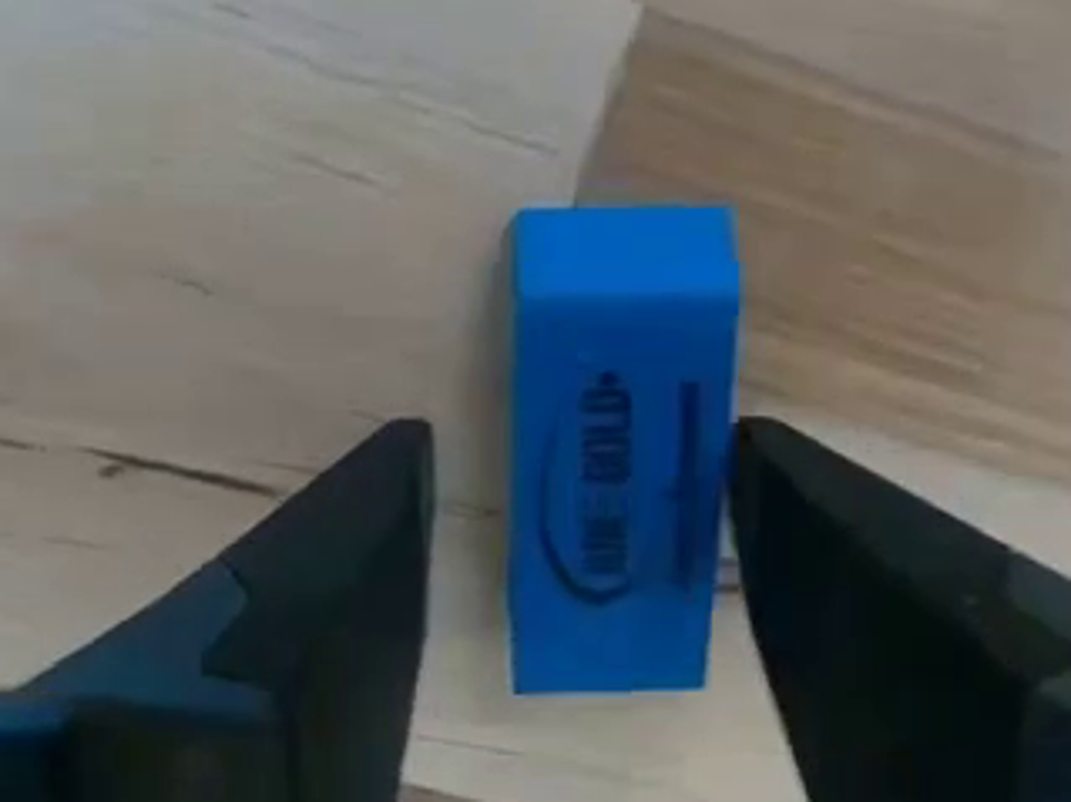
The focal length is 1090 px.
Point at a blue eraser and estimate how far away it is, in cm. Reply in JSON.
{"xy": [622, 270], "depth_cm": 9.8}
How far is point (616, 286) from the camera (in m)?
0.097
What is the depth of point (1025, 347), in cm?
11.4
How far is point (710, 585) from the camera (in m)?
0.109
